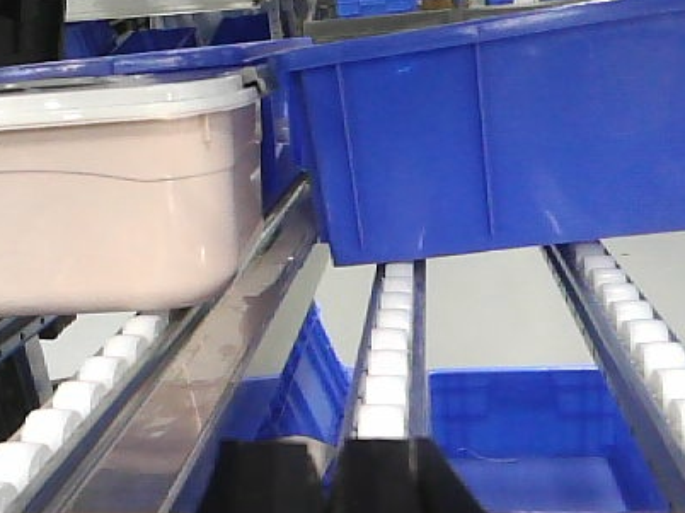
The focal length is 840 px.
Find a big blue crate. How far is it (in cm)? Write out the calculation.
Position in the image: (590, 109)
Endpoints: (566, 7), (590, 240)
Size in pixels = √((590 − 566)² + (240 − 7)²) = 234 px
Actual size ≈ 16.7 cm
Distance from the camera = focal length × actual size / size in pixels = 840 × 16.7 / 234 = 59.9 cm
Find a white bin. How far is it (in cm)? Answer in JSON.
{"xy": [46, 193], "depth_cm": 54.0}
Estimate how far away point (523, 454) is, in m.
1.214
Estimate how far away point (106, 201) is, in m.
0.538
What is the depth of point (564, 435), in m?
1.199
